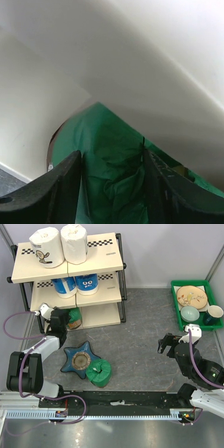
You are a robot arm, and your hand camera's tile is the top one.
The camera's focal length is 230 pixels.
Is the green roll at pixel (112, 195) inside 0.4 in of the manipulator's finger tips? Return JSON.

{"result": false}

